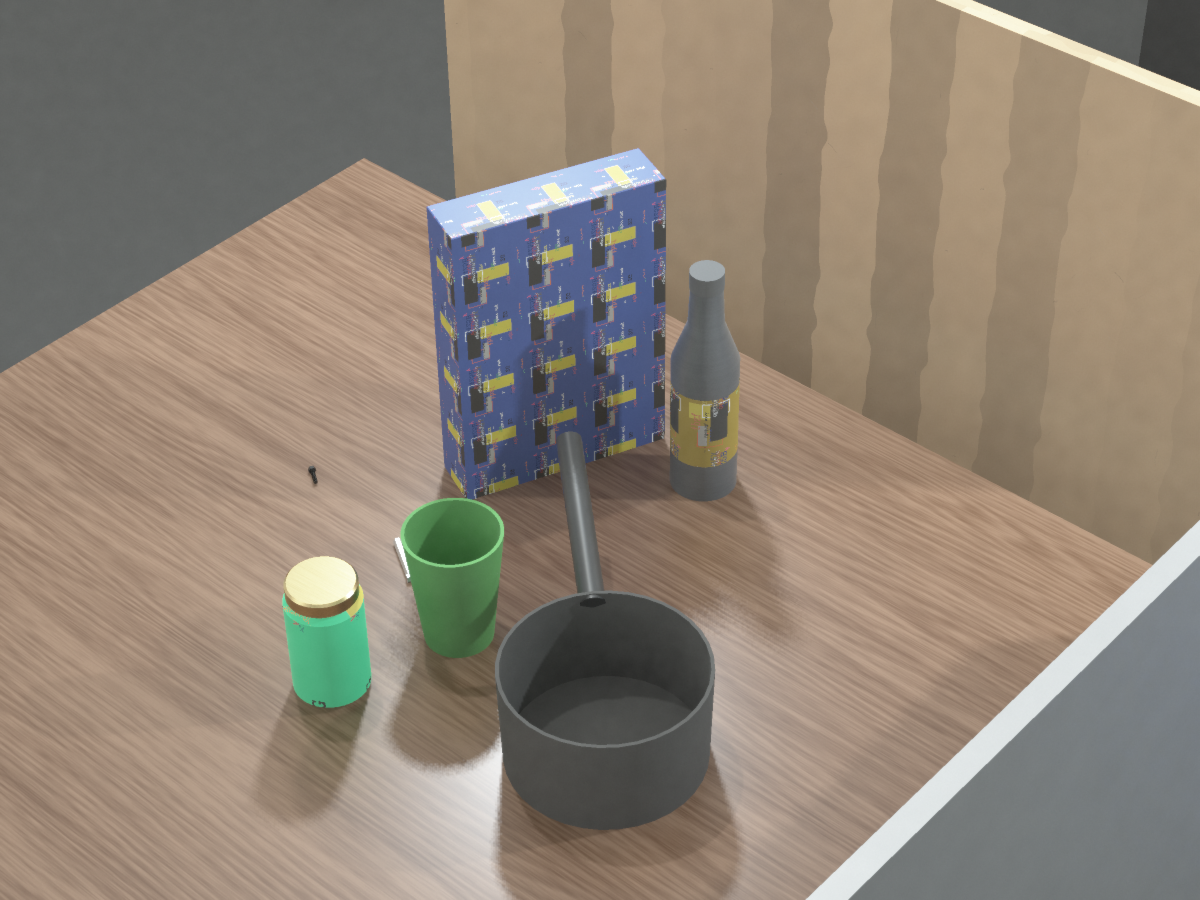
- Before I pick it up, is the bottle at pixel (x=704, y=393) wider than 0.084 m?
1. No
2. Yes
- 1.
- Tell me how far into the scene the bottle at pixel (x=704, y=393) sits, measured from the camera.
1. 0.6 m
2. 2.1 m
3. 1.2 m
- 2.
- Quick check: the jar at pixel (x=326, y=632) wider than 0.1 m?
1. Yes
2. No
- 2.
